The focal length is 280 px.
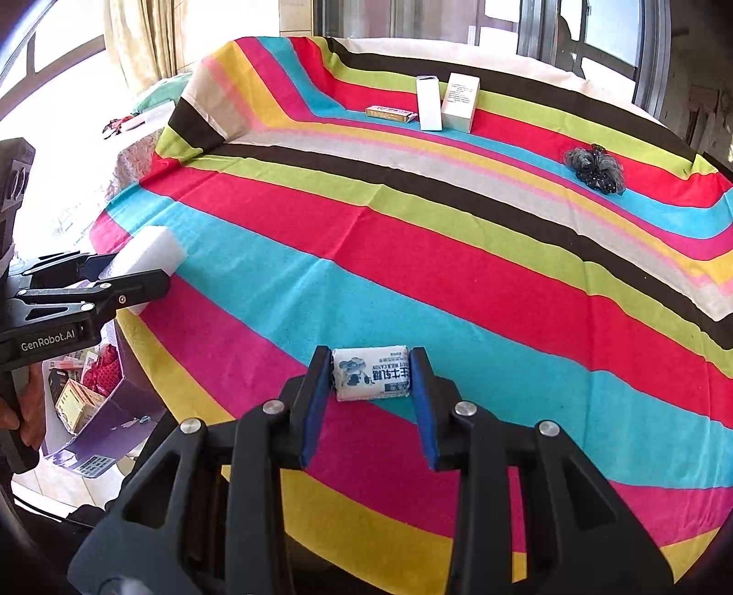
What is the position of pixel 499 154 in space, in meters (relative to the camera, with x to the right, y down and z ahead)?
(0.179, -0.180, 0.334)

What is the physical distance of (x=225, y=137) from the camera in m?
0.35

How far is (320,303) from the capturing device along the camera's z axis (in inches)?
5.96

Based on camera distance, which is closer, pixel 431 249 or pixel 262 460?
pixel 262 460

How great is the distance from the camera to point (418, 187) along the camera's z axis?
0.24 metres

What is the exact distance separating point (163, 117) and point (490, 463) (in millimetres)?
700

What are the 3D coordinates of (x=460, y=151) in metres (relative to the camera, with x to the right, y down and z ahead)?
(0.116, -0.172, 0.325)

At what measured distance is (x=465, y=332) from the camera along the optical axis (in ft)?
0.46

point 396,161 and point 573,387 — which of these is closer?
point 573,387

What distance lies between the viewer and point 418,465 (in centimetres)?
9.5

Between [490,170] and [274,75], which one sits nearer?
[490,170]

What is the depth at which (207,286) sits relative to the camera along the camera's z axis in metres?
0.16

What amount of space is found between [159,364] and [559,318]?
235 mm

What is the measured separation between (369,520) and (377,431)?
3.9cm

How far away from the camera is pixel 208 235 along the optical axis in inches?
7.66

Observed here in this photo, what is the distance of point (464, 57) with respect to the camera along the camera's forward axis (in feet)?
1.16

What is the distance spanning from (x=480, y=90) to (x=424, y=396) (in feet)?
1.64
